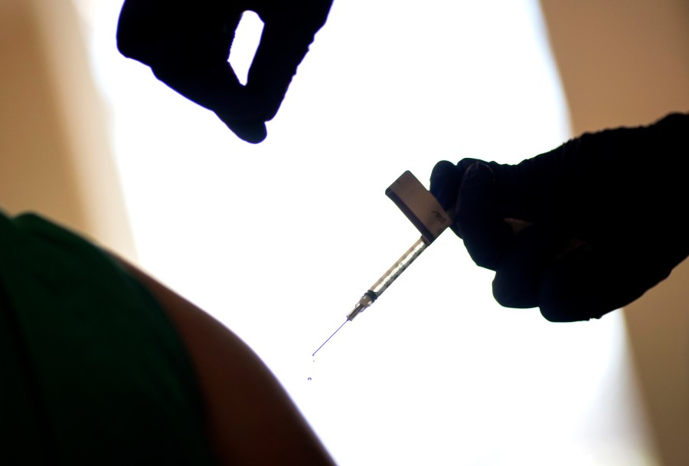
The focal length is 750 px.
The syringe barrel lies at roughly thirty-eight centimetres from the camera.
